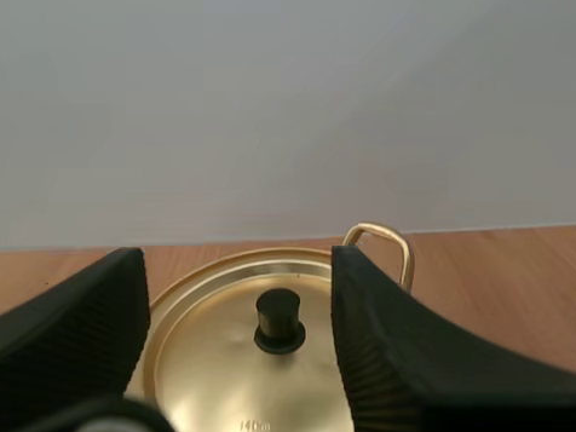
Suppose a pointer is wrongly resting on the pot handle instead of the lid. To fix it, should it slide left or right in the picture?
Left.
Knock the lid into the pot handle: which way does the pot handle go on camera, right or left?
Right.
